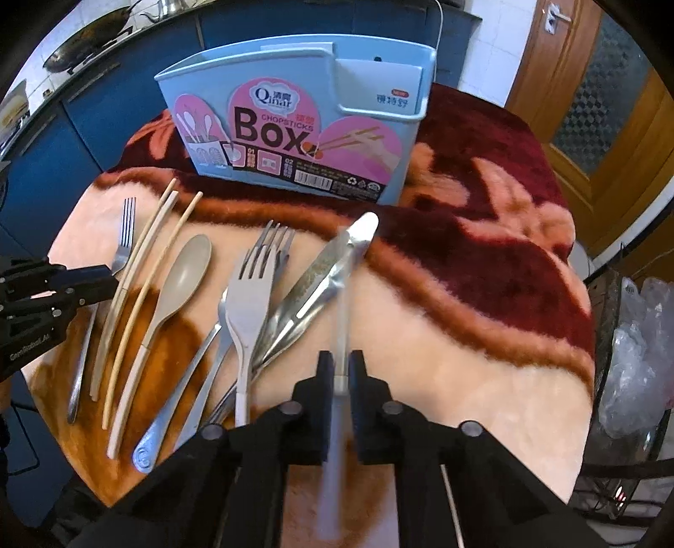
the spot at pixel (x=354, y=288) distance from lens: 5.7in
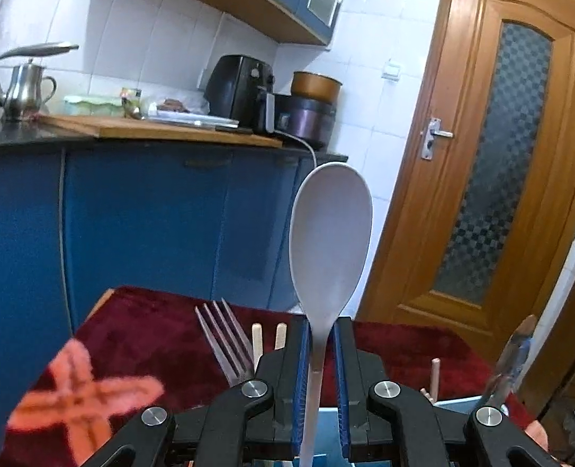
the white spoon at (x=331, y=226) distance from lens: 4.5in
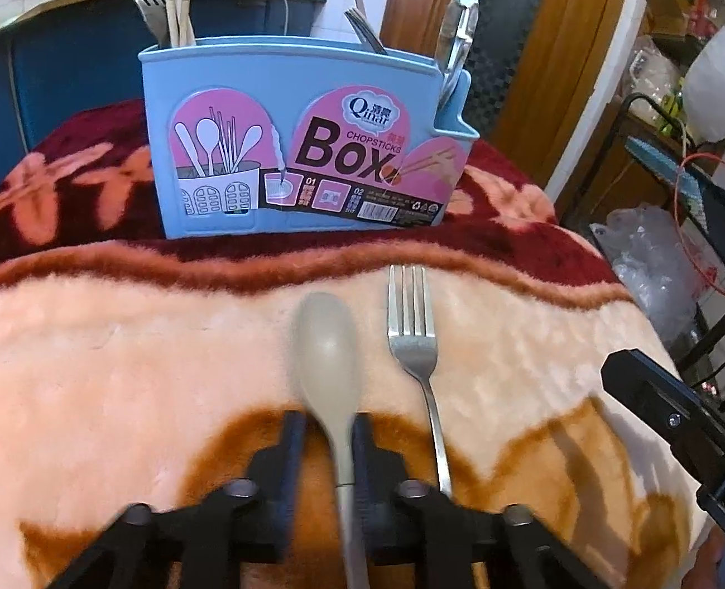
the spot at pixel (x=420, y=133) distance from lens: 6.9in
